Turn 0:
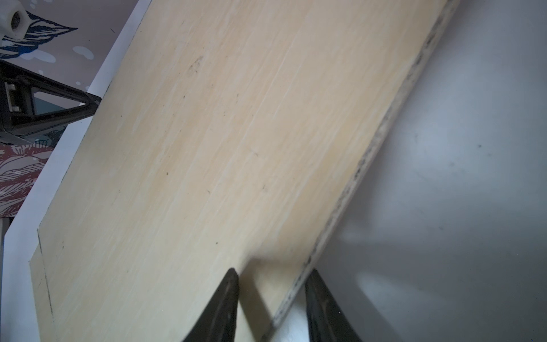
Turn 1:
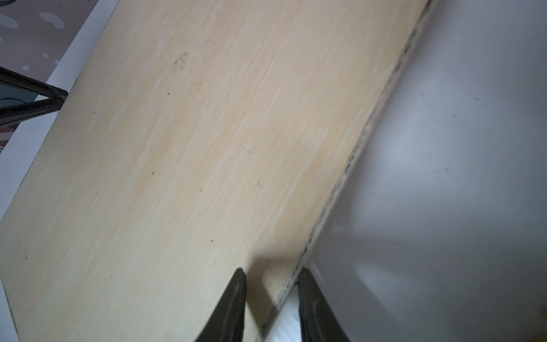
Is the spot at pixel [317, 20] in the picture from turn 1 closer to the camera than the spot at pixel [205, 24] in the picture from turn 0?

yep

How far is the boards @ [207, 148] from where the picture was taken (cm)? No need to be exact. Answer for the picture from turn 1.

approximately 12 centimeters

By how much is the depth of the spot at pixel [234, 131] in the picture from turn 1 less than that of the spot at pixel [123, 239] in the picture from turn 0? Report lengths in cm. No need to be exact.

4 centimeters

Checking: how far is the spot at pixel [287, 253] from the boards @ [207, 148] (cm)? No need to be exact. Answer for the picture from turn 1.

approximately 8 centimeters

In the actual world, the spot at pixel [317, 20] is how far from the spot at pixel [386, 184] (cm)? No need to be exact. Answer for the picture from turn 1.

approximately 9 centimeters

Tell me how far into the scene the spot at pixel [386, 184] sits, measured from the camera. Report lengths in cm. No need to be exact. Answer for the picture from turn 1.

approximately 10 centimeters

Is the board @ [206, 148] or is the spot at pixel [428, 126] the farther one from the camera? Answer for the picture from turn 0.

the board @ [206, 148]

